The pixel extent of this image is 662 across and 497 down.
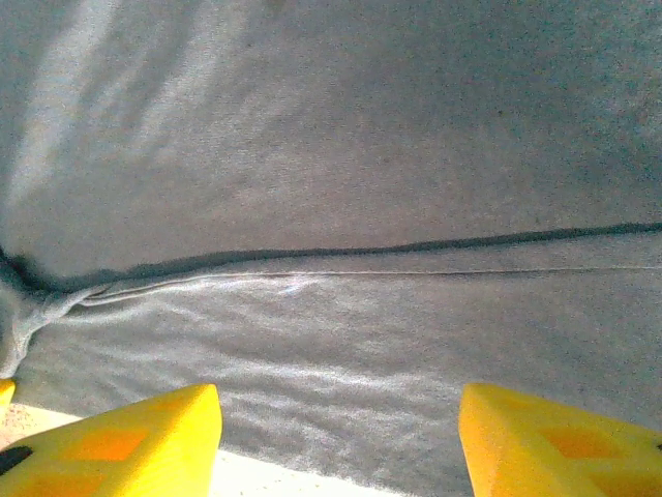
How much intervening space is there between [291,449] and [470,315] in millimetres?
131

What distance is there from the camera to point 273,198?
19.9 cm

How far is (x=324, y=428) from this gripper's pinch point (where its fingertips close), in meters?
0.136

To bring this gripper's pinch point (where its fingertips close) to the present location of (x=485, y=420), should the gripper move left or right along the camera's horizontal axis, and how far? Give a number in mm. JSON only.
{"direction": "right", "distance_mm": 28}

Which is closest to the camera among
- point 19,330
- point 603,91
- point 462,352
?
point 603,91

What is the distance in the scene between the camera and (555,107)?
143mm

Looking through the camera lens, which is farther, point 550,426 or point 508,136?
point 508,136

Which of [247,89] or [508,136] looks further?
[247,89]

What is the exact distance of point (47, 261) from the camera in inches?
11.23

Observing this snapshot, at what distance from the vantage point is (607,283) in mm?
148

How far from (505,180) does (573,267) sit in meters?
0.041

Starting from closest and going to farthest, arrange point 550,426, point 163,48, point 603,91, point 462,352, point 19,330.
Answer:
point 550,426 → point 603,91 → point 462,352 → point 163,48 → point 19,330

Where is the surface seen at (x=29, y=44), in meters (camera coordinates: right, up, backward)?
(-0.186, 0.128, -0.246)

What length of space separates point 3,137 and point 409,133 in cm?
28.2

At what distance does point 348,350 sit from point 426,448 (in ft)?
0.195

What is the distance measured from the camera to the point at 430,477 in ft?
0.641

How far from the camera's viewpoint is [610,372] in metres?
0.154

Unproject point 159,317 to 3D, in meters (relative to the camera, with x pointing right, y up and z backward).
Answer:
(-0.107, -0.040, -0.250)

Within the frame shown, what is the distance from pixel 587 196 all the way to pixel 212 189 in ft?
0.556

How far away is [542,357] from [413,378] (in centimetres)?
5.6

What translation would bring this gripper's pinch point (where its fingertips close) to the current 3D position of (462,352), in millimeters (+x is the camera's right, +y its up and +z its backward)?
(55, -9, -83)

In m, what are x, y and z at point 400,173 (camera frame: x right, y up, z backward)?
(0.029, 0.033, -0.171)

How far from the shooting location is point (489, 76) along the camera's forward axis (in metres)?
0.150

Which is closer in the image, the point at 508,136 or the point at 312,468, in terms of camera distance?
the point at 508,136

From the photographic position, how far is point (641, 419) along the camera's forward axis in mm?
153

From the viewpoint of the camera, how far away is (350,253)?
18.9cm

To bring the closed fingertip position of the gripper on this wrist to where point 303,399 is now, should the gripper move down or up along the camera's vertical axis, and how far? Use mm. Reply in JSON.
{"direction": "down", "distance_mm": 44}
